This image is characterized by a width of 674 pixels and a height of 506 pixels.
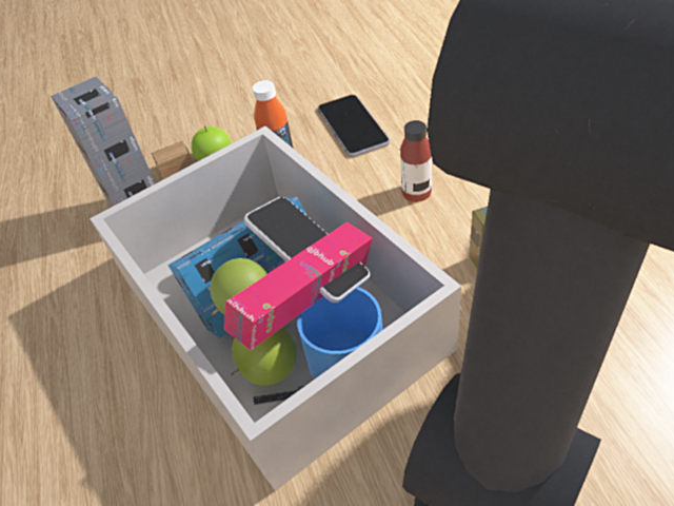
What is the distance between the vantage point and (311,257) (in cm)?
66.7

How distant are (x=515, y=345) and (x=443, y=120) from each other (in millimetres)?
141

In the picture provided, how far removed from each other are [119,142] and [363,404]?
1.548 ft

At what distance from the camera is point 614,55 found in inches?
8.91

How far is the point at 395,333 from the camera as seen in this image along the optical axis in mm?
614

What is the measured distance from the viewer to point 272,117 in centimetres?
89.6

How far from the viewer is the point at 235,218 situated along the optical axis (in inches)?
35.90

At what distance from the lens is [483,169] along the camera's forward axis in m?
0.278

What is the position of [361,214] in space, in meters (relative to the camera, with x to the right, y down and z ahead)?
(0.029, -0.045, 0.729)

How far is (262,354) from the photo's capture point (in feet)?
2.217

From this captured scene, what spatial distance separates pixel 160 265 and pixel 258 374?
27.5 cm

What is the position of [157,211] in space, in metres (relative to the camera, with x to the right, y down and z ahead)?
(-0.234, -0.054, 0.819)

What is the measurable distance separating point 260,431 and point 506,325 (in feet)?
0.981

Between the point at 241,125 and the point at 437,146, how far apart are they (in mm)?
835

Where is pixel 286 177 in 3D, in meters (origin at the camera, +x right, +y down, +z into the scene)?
(-0.069, -0.104, 0.866)

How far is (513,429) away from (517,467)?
4.3cm

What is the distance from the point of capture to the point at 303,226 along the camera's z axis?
0.722 m

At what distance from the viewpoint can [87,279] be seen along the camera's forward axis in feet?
2.869
